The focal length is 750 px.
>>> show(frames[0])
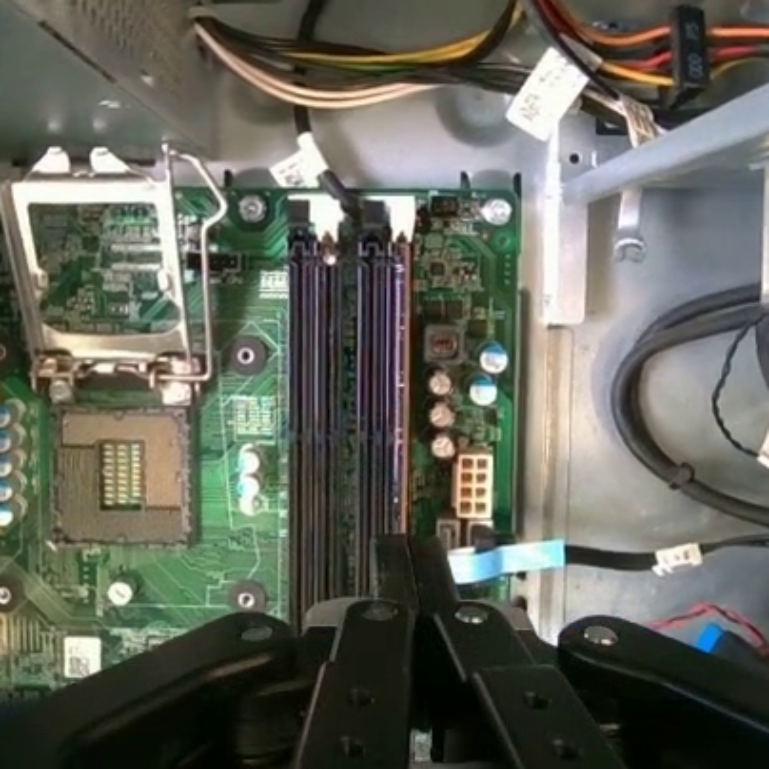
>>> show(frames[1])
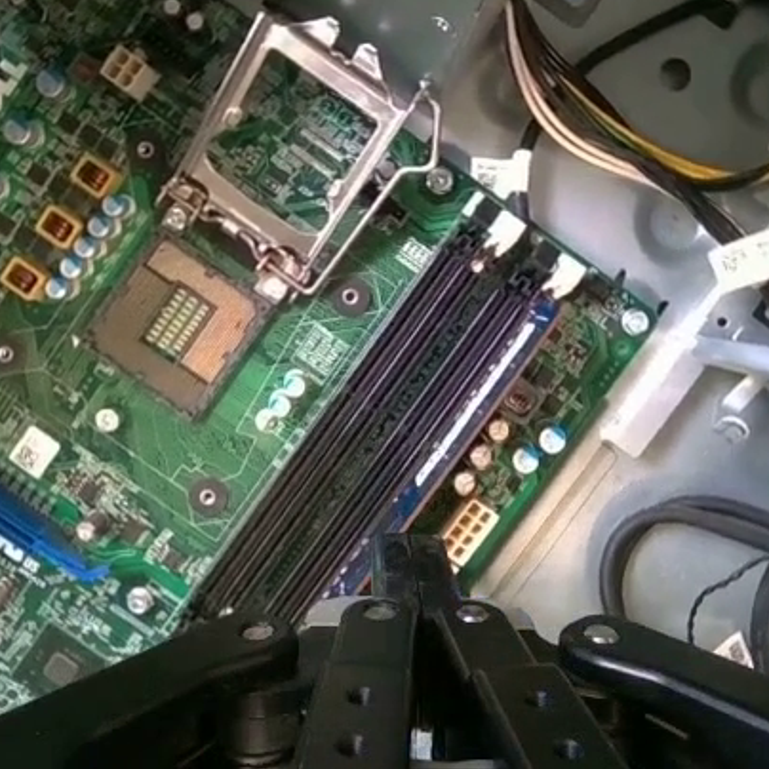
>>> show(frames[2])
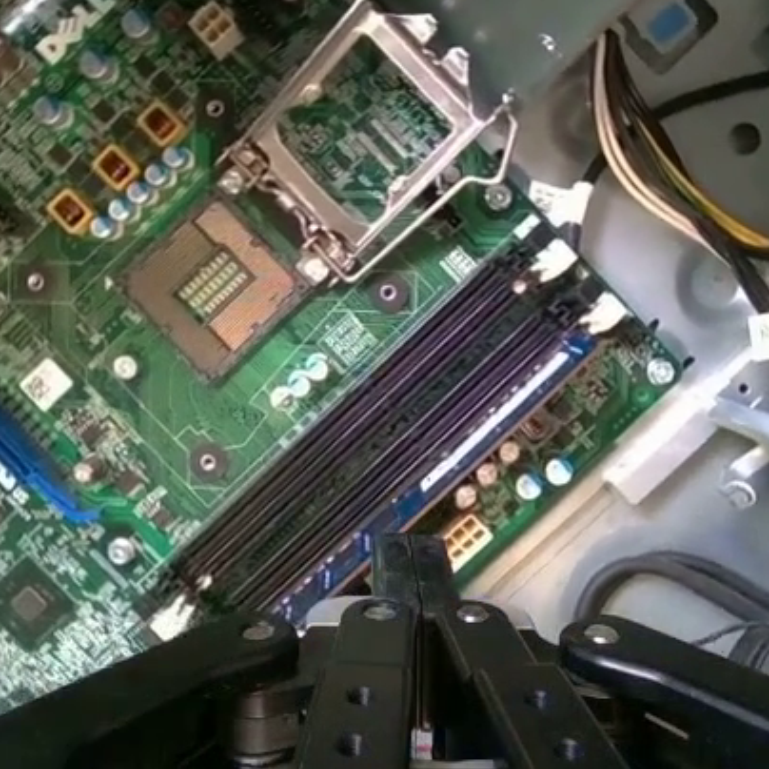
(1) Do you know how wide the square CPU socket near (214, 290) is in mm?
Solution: 39
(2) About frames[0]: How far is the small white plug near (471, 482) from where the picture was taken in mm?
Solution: 216
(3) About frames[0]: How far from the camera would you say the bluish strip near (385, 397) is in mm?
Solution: 218
